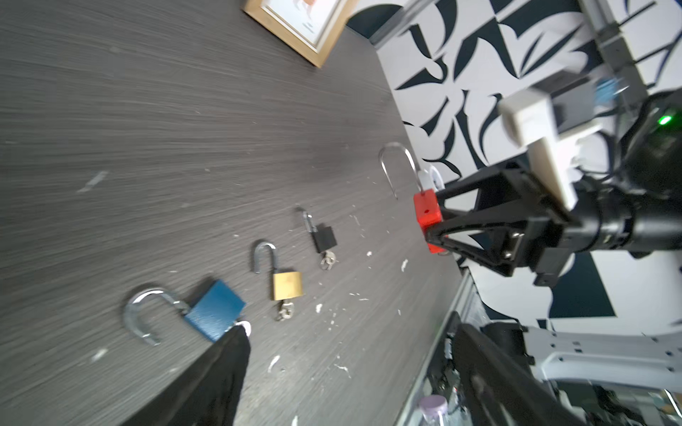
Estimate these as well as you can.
**How far must the jaws travel forward to reach the level of the padlock at [211, 317]? Round it. Spell it out.**
three inches

**How far across, left or right, is the padlock at [211, 317] from the jaws? Round it. Spell it out.**
five inches left

